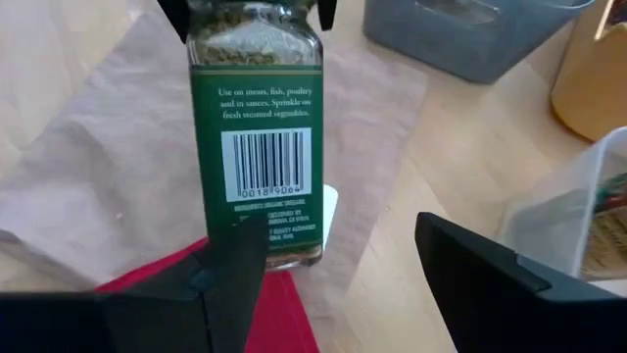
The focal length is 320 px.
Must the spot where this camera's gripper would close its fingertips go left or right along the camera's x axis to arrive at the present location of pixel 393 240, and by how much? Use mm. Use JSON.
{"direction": "right", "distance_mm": 42}

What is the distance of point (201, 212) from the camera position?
0.665ft

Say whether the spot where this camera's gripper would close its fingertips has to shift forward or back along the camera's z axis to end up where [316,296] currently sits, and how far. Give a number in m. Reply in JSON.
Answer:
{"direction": "forward", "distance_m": 0.080}

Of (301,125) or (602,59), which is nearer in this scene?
(301,125)

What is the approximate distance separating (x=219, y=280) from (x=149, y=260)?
150 millimetres

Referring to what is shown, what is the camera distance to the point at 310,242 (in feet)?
0.40

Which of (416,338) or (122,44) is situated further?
(122,44)

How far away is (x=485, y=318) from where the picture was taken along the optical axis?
2.87 inches

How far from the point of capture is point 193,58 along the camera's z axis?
97 mm

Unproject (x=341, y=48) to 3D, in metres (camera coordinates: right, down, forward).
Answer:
(0.023, -0.102, 0.257)

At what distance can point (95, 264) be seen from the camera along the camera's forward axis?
183mm

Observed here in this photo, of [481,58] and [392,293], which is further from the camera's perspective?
[481,58]

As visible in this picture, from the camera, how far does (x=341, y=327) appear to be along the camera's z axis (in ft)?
0.61

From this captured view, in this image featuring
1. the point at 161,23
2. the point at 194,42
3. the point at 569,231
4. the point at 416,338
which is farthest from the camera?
the point at 161,23

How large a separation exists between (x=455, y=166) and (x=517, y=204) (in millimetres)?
48

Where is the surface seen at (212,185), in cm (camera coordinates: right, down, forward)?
(-3.3, 0.3, 10.5)

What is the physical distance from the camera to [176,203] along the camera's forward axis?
20.3 cm

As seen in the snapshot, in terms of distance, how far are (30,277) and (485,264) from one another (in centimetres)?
24.3

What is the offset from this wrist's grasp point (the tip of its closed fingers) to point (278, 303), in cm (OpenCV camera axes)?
(-3.0, 5.4, 7.1)

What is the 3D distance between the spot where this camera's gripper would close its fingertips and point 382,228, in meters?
0.11

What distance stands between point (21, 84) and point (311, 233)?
263 mm

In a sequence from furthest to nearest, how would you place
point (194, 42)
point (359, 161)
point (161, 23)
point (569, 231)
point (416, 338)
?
point (161, 23)
point (359, 161)
point (416, 338)
point (569, 231)
point (194, 42)

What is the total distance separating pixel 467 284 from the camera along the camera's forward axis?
0.259 ft

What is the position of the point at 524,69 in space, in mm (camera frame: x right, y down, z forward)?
(179, -89, 266)

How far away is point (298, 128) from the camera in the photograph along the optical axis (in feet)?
0.35

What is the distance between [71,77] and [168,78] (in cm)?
7.7

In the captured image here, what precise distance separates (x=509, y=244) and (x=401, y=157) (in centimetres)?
9.0
